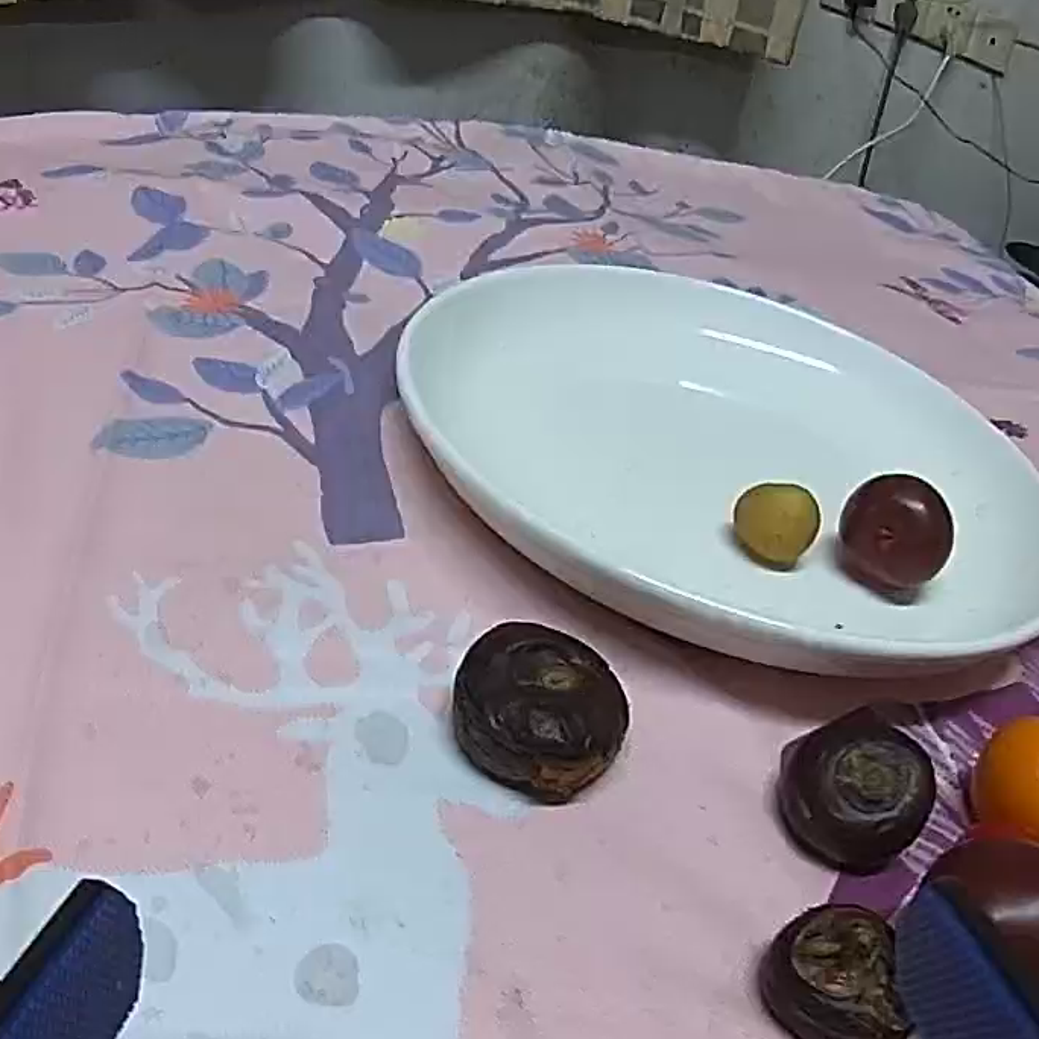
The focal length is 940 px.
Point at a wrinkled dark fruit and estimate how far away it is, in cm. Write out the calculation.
Location: (540, 713)
Edge pixels: (456, 671), (619, 753)
Span in pixels = √((619 − 456)² + (753 − 671)²) = 182 px
Real span ≈ 4.3 cm
Distance from the camera = focal length × real span / span in pixels = 940 × 4.3 / 182 = 22.2 cm
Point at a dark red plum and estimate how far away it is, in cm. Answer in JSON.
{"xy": [896, 530], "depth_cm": 27.8}
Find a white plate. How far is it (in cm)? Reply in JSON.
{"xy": [608, 394], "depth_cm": 36.1}
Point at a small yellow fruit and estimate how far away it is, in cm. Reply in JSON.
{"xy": [775, 523], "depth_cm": 28.5}
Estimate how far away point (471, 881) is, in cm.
19.7
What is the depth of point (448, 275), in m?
0.44
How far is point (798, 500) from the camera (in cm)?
28.5
